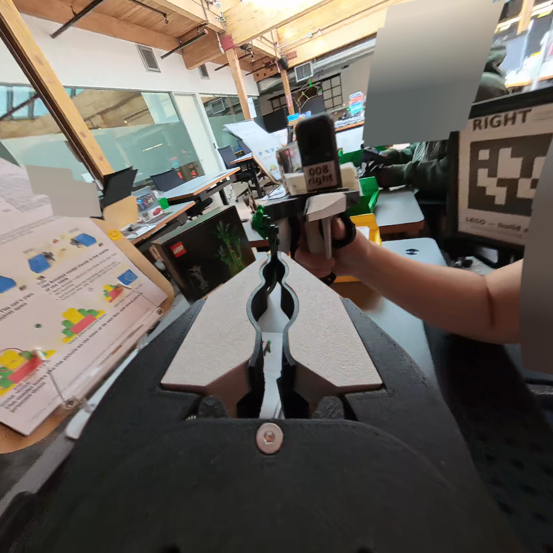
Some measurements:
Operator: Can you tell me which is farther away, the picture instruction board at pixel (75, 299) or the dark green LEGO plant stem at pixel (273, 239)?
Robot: The picture instruction board
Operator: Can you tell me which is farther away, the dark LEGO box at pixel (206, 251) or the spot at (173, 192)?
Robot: The spot at (173, 192)
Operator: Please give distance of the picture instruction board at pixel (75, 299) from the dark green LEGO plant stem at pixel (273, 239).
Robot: 42.1 cm
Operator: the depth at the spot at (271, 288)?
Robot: 18.2 cm
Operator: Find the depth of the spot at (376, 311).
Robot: 50.9 cm
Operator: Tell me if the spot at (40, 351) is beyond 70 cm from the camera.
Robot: No
